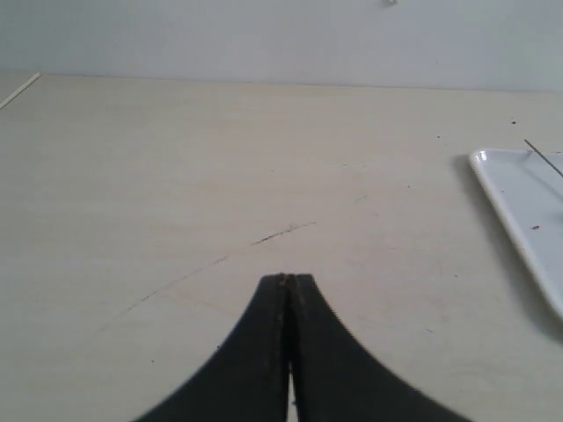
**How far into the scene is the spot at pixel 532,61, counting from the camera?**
Depth: 0.662 metres.

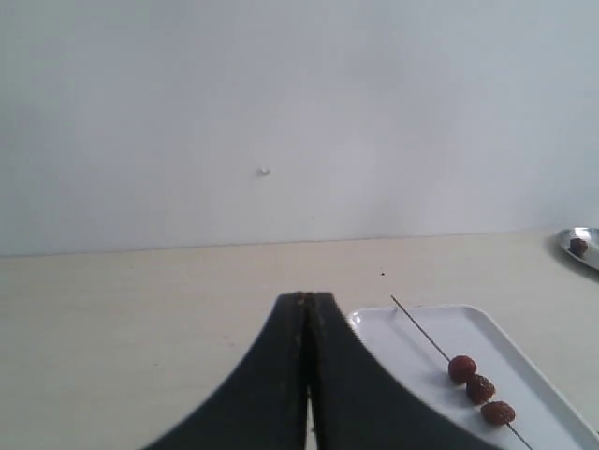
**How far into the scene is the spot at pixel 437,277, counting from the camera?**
Depth: 0.708 metres.

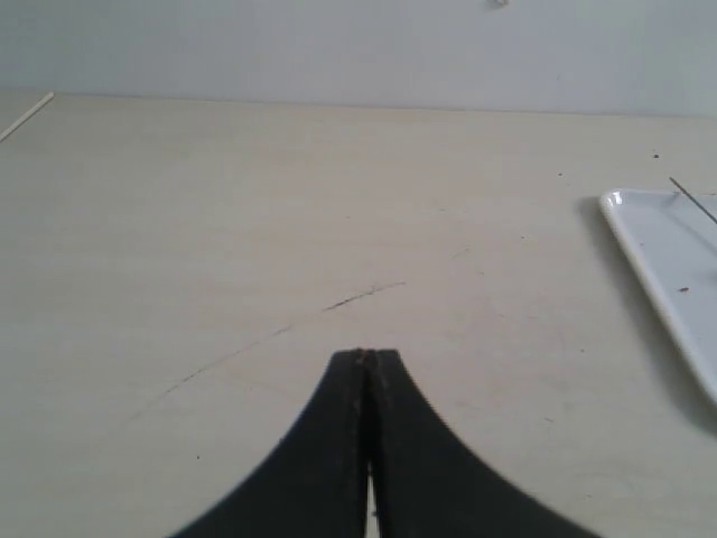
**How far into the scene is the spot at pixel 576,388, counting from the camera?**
Depth: 0.339 metres.

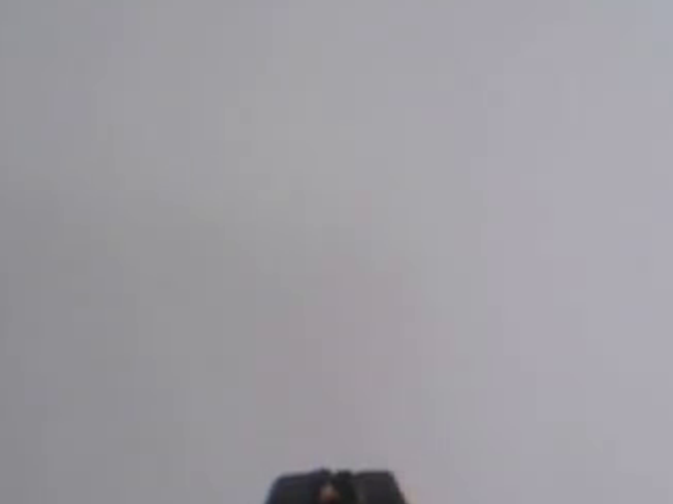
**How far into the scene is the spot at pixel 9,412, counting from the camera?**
Depth: 0.318 metres.

